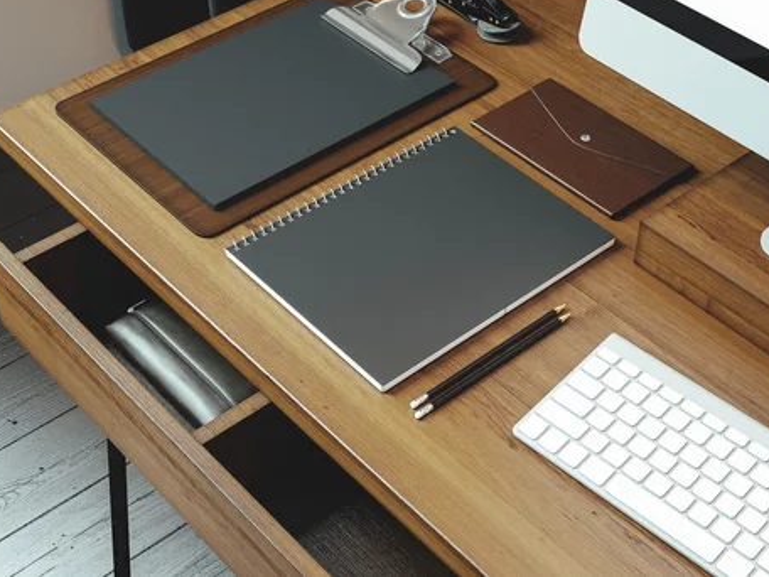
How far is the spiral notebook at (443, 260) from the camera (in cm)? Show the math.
Edges: (228, 256), (612, 236)
Physical size ≈ 29.9 cm
Apparent size = √((612 − 228)² + (256 − 236)²) = 385 px
Focal length ≈ 1280 px
Depth = focal length × physical size / apparent size = 1280 × 29.9 / 385 = 99.4 cm
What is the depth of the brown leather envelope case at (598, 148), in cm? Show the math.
Edges: (474, 121), (695, 173)
Physical size ≈ 19.6 cm
Apparent size = √((695 − 474)² + (173 − 121)²) = 227 px
Depth = focal length × physical size / apparent size = 1280 × 19.6 / 227 = 110.5 cm
